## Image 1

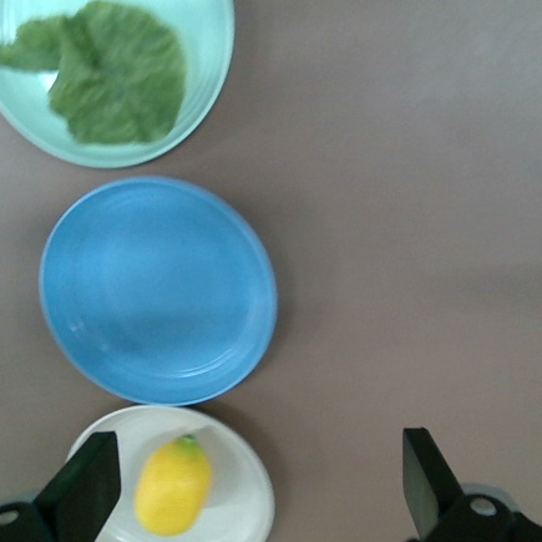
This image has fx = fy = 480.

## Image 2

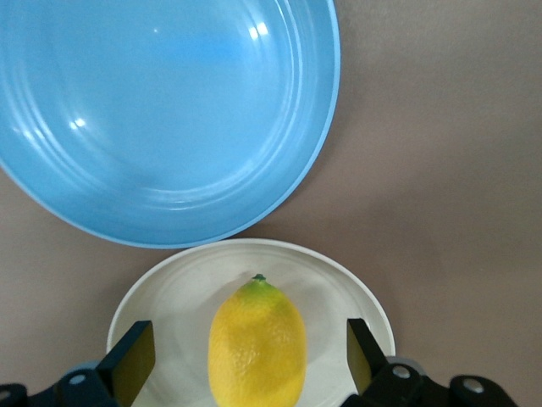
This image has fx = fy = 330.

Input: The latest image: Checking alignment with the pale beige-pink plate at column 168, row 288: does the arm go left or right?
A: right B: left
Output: B
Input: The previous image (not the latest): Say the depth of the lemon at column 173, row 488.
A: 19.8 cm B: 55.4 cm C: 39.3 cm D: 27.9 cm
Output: C
